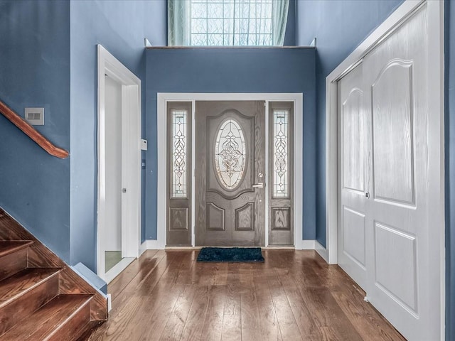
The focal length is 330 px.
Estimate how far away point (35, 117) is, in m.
2.328
